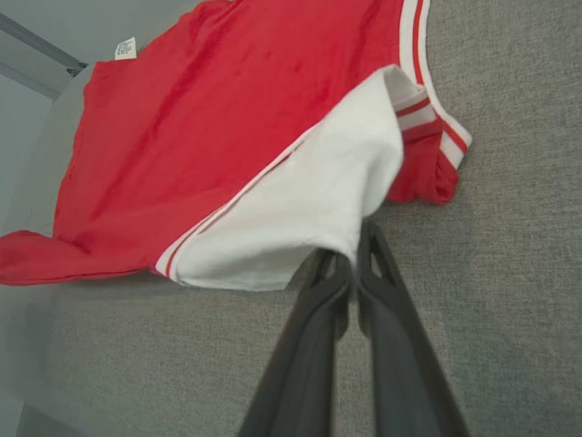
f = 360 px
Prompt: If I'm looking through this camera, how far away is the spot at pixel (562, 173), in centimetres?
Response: 13.3

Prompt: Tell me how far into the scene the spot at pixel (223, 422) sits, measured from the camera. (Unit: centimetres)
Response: 23.4

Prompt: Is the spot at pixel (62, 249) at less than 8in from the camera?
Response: no

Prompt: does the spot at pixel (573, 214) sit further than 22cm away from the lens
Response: no

